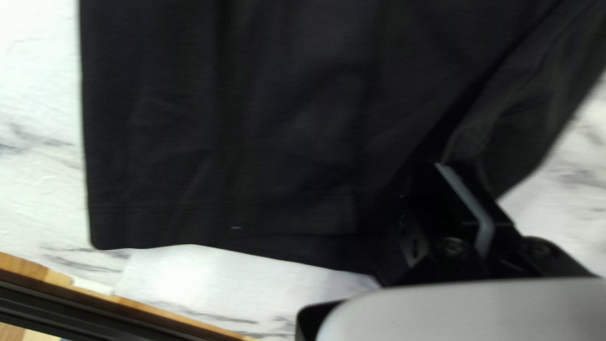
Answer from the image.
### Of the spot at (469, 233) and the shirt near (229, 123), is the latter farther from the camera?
Yes.

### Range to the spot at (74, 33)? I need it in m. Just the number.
0.178

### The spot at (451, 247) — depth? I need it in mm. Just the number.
117

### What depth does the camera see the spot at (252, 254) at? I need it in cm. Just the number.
24.5

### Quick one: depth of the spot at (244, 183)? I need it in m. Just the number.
0.220

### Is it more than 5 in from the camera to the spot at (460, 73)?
Yes.

